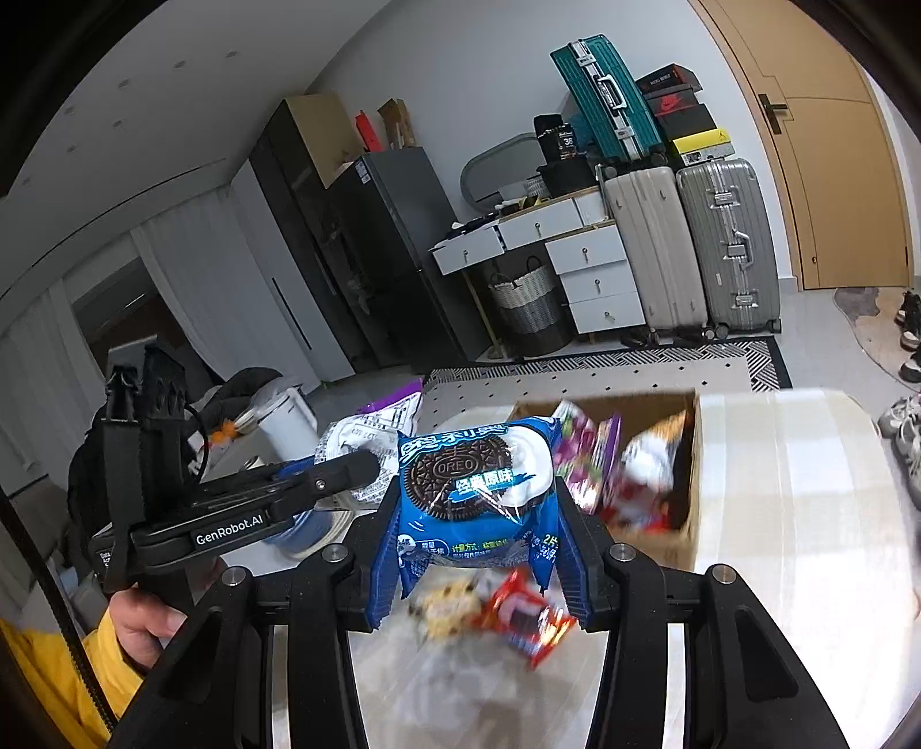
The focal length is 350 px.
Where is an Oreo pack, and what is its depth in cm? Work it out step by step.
Location: (478, 492)
Edge pixels: (475, 427), (483, 566)
Size in the image = √((483 - 475)² + (566 - 427)²) = 139 px
Real size ≈ 4.4 cm
Depth = focal length × real size / size in the image = 350 × 4.4 / 139 = 11.1 cm
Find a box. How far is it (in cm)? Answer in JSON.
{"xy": [640, 409], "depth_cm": 33.1}
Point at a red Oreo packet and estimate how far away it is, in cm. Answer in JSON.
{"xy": [516, 612], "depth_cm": 27.0}
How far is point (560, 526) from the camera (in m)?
0.09
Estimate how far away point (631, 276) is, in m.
1.46
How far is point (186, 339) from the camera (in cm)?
260.3
